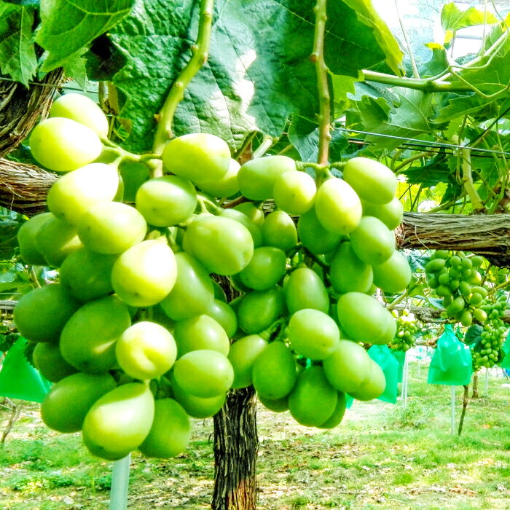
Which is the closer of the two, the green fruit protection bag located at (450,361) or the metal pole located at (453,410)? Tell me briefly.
The closer one is the green fruit protection bag.
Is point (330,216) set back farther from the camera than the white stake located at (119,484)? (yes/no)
no
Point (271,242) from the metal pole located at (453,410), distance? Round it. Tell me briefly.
It's about 381 cm.
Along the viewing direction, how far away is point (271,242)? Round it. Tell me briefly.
Approximately 74 cm.
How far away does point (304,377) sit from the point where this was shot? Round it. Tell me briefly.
Estimated at 72 cm.
